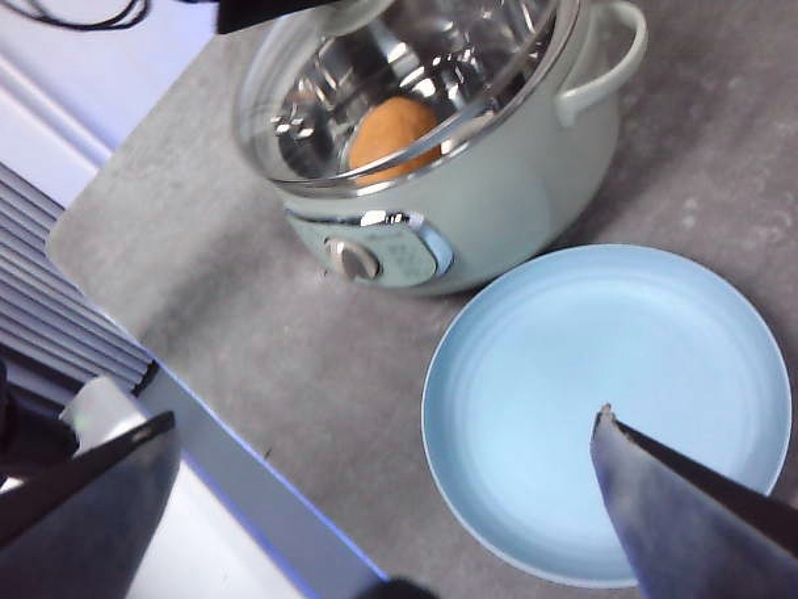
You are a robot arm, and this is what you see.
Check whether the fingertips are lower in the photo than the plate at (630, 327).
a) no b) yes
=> b)
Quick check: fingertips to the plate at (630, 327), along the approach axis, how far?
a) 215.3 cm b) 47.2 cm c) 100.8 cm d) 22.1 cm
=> d)
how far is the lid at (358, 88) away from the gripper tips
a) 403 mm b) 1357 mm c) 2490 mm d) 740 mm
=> a)
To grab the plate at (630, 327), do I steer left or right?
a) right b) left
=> a)
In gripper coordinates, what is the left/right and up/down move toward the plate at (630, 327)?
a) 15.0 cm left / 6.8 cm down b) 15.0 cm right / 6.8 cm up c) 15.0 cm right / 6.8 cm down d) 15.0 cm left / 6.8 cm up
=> c)
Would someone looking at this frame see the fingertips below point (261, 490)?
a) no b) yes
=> a)
